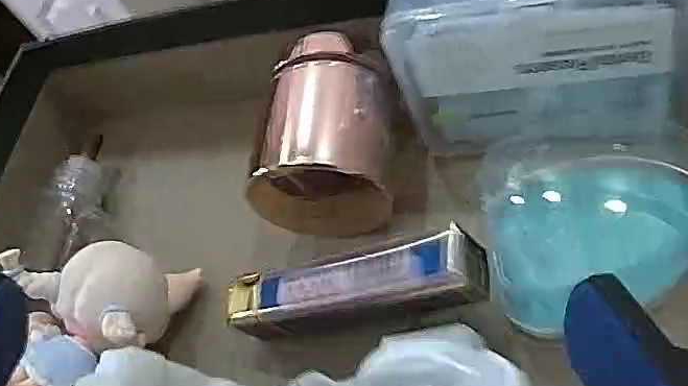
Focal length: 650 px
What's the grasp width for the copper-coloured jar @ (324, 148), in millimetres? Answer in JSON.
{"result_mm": 40}
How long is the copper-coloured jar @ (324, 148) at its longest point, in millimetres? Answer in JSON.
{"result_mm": 66}
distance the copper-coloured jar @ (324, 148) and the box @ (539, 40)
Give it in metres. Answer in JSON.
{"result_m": 0.07}
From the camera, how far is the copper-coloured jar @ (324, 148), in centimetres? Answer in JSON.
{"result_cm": 19}
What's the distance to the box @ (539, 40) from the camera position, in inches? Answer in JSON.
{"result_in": 6}
